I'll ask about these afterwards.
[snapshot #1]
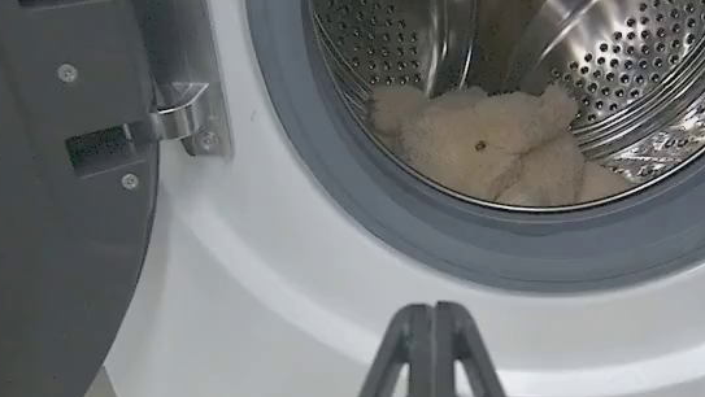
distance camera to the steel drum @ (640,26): 69cm
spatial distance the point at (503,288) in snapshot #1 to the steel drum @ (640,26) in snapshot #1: 43cm
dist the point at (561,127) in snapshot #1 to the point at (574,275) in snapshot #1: 22cm
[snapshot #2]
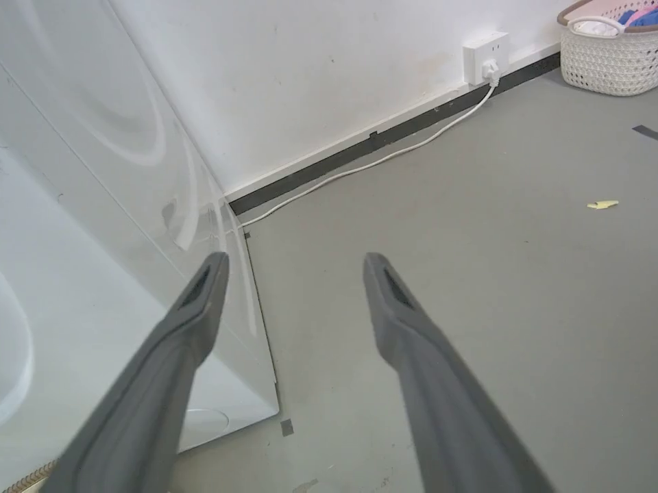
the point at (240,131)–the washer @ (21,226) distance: 61cm
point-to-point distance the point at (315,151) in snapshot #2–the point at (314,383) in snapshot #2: 54cm
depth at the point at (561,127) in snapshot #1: 58cm
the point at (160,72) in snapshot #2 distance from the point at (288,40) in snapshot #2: 26cm
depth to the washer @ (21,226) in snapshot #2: 19cm
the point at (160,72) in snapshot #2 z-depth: 62cm
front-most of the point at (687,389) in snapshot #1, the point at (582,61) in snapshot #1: the point at (687,389) in snapshot #1
